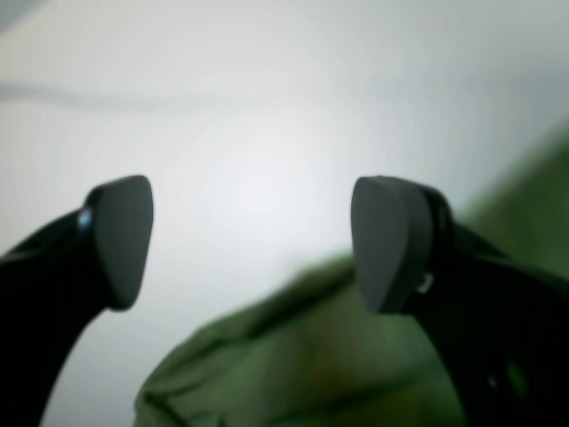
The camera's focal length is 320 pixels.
<question>Estimate the distance from the camera to the spot seen at (313, 356). I need it in centimeters. Round it. Reply in plain English.</question>
<answer>That's 19 centimetres.</answer>
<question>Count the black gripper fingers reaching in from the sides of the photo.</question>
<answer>There are two black gripper fingers.</answer>
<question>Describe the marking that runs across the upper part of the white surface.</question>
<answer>A faint, blurry grey streak runs across it.</answer>
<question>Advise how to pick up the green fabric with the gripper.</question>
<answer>Pinch a raised fold of the fabric between the fingers and lift it slowly so that it doesn't slip.</answer>
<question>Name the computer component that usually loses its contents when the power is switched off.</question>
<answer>RAM (random-access memory)</answer>
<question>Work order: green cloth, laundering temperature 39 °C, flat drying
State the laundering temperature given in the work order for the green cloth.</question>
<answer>The laundering temperature is 39 °C.</answer>
